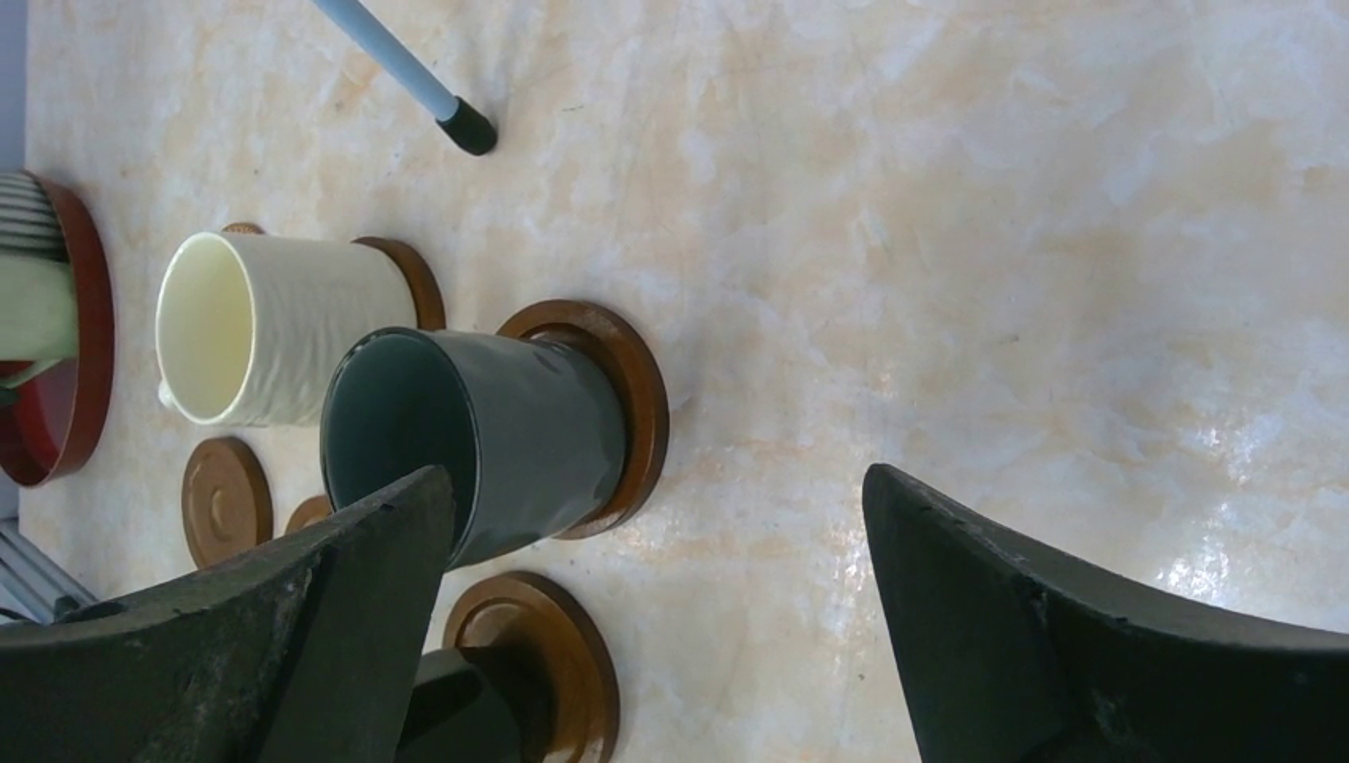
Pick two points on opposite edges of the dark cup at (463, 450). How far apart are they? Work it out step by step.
Actual size: about 11.7 cm
Edges: (322, 440), (623, 462)
Apparent size = sqrt((623 - 322)^2 + (462 - 440)^2) = 302 px
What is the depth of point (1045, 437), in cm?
22.0
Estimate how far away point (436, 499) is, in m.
0.136
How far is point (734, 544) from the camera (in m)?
0.281
